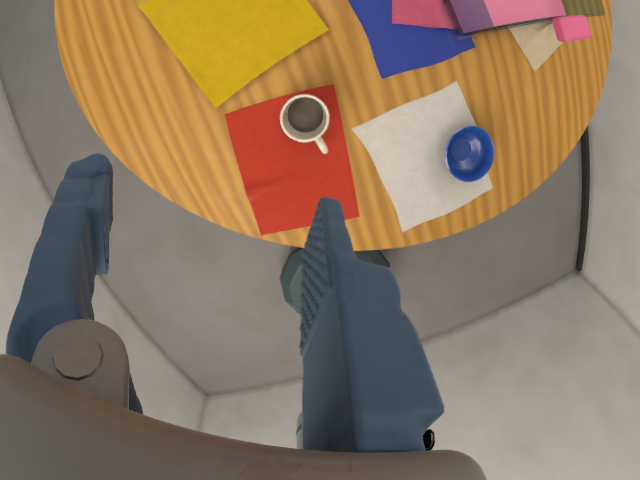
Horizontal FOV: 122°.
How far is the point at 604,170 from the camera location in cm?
113.2

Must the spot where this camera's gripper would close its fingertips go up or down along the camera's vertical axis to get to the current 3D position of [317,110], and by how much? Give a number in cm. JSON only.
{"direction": "up", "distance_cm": 23.5}

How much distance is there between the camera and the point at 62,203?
0.070m

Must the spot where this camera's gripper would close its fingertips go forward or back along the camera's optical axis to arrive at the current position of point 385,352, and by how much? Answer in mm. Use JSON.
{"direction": "back", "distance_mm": 86}

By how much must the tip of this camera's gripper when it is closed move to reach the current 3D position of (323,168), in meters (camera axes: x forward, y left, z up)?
(0.443, -0.012, 0.135)

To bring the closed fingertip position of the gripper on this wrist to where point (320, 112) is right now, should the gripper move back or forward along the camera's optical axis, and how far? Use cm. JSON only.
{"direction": "forward", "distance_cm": 38.6}

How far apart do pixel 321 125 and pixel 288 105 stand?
7.2 cm

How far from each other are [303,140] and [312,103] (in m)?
0.101

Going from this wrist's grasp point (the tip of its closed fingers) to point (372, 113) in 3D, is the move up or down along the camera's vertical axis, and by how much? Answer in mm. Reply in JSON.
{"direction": "up", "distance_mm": 236}

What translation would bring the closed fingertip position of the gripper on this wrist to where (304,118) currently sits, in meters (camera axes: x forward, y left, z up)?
(0.390, 0.024, 0.221)

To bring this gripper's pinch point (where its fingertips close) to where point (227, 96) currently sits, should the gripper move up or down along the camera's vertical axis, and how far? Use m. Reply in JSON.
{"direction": "up", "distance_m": 0.264}

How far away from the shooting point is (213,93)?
1.651ft

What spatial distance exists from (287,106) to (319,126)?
8.1 cm

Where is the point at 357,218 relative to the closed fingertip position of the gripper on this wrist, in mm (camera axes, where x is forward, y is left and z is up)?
(498, -85, 39)

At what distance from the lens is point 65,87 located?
102.2 cm

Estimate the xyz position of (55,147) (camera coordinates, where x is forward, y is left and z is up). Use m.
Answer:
(1.162, 1.468, 0.513)

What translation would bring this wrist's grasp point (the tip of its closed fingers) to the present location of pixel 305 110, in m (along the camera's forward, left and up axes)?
(0.383, 0.022, 0.234)

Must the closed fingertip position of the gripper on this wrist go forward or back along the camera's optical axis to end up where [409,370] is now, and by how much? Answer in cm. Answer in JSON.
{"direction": "back", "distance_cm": 8.8}

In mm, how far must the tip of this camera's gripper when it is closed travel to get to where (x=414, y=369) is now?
97

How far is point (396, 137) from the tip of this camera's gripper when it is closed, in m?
0.486
